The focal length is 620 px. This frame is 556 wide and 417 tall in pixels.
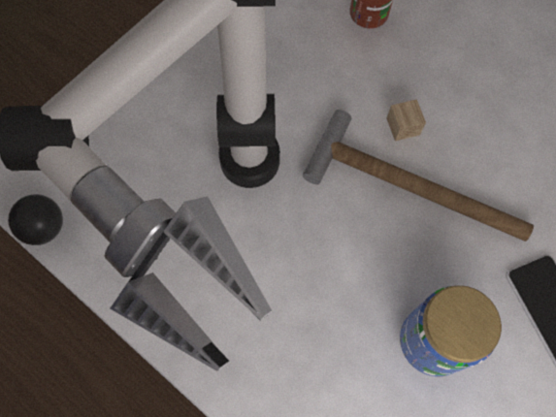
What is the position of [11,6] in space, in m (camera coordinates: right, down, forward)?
(-0.838, -0.636, 1.958)

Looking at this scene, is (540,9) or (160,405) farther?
(160,405)

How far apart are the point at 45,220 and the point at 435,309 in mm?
485

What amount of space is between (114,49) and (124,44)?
1.1 centimetres

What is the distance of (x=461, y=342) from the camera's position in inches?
25.90

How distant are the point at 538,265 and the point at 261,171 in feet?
1.263

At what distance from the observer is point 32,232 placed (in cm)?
77.8

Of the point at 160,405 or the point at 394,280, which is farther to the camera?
the point at 160,405

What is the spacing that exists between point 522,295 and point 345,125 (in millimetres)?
326

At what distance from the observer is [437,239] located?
0.837 metres

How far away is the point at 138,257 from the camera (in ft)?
1.866

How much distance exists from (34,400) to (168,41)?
125.4 cm

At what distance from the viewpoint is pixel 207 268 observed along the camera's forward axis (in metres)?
0.544

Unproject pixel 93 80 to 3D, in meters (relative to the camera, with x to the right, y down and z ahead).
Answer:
(-0.173, -0.121, 0.586)

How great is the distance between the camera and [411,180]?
0.839 metres

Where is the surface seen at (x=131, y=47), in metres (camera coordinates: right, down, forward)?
(-0.137, -0.151, 0.580)

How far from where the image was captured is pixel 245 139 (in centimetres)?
74.4

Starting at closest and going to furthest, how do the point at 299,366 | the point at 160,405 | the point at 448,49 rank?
the point at 299,366 → the point at 448,49 → the point at 160,405

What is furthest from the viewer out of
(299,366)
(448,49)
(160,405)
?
(160,405)

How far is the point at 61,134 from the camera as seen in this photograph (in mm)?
588

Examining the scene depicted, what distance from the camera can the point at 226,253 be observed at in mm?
544

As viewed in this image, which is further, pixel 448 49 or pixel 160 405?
pixel 160 405

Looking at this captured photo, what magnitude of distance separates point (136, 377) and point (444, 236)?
1006 millimetres
